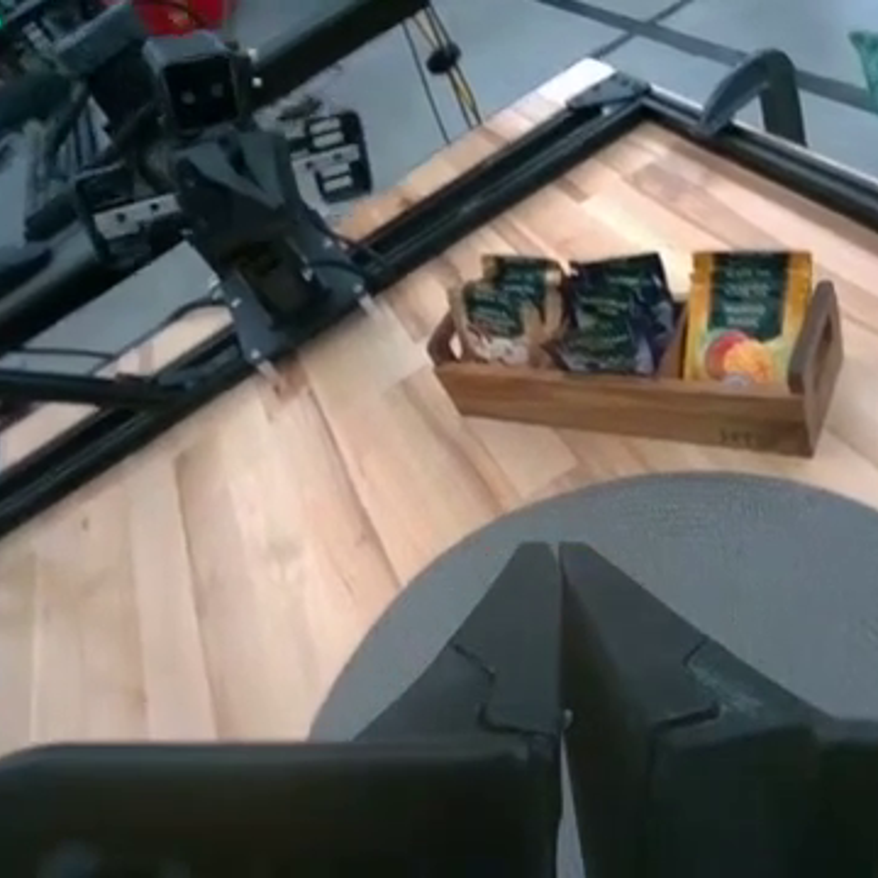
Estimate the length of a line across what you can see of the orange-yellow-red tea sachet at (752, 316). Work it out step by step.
True size ≈ 6.3 cm
Edges: (689, 312), (804, 320)
Size in pixels = sqrt((804 - 689)^2 + (320 - 312)^2) = 115 px
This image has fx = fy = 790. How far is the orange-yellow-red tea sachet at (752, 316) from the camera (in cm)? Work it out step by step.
Depth = focal length * true size / size in pixels = 790 * 6.3 / 115 = 43.3 cm
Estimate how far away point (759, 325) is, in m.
0.437
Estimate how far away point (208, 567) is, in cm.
57.3
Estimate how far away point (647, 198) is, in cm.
64.9
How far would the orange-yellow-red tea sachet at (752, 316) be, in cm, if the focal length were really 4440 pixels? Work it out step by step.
Depth = focal length * true size / size in pixels = 4440 * 6.3 / 115 = 243.2 cm
